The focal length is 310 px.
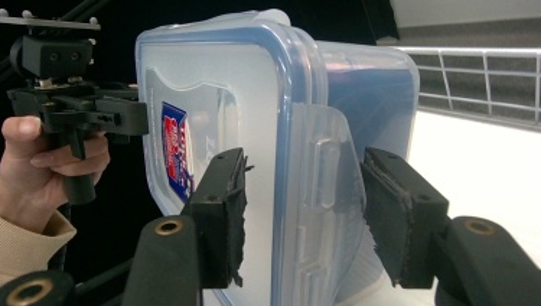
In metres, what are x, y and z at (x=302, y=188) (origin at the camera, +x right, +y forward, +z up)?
(0.009, 0.092, -0.010)

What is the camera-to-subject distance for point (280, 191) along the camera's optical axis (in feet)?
0.30

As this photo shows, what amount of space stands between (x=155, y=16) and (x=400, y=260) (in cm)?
120.8

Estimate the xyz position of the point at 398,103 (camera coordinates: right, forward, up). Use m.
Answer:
(0.047, 0.113, 0.018)

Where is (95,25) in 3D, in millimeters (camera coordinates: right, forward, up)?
(-150, 272, 110)

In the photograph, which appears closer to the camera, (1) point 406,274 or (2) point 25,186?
(1) point 406,274

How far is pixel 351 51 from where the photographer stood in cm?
10.3

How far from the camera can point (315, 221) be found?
96 millimetres

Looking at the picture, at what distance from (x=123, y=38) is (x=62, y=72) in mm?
918

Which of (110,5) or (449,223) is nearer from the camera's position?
(449,223)

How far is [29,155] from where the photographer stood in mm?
253

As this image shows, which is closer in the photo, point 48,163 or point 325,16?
point 48,163

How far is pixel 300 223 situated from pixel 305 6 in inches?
59.70

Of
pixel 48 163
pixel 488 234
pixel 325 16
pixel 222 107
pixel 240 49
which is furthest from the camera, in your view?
pixel 325 16

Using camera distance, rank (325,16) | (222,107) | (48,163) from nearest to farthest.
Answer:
(222,107)
(48,163)
(325,16)

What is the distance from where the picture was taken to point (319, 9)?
144.7cm

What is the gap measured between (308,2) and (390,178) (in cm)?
152.0

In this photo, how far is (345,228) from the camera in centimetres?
10.4

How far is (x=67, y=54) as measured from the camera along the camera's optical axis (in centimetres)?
25.7

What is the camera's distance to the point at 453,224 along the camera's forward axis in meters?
0.07

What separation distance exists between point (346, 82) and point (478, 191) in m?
0.36

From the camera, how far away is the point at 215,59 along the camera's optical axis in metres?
0.14
